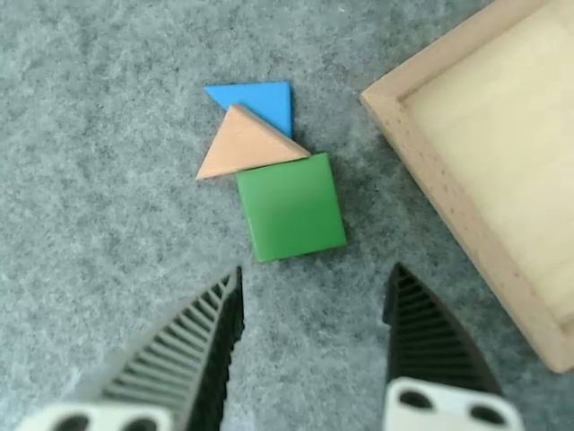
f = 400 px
How far does the tan triangle at x=246, y=143 lie from the point of view of this shot? Reply in plain English.
Answer:
Close to 14 cm.
Quick check: width of the green square at x=288, y=197? Reply in plain English.
Answer:
It's about 3 cm across.
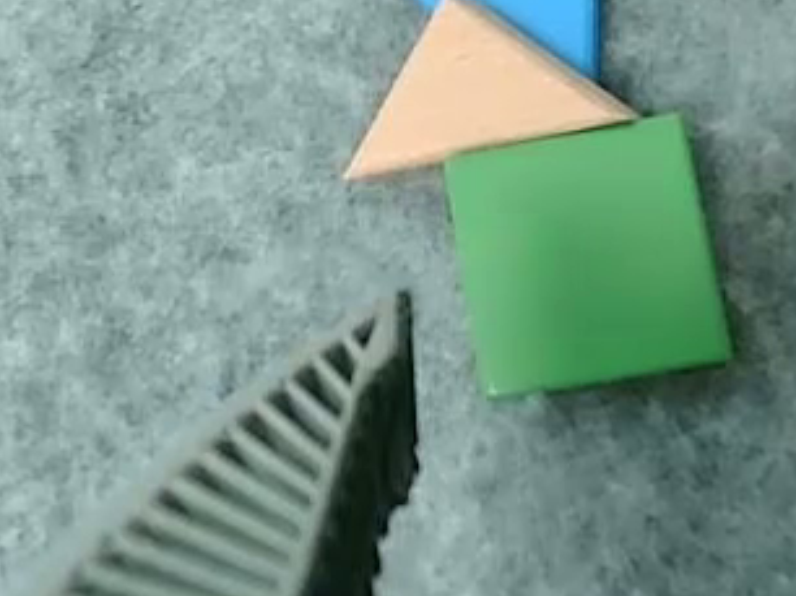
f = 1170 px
How far does the tan triangle at x=472, y=89 lie from the point of view of this shot? Reply in plain English.
Answer:
Close to 16 cm.
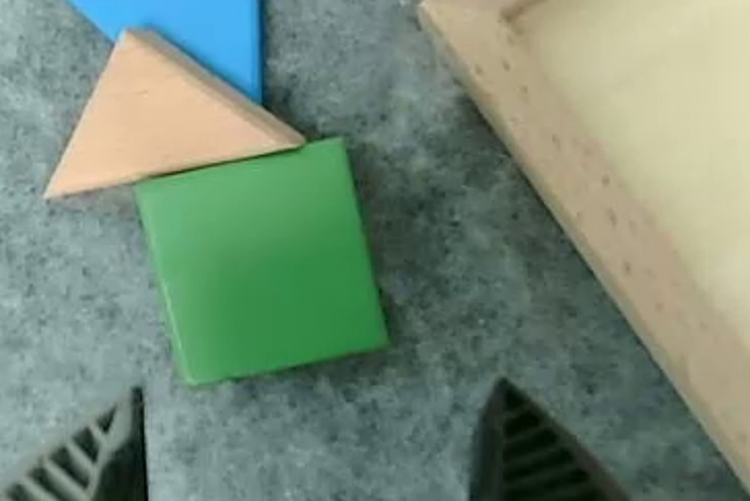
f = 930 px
How far does the tan triangle at x=157, y=116 lie from the point of view of this shot? Reply in plain English.
Answer:
Close to 14 cm.
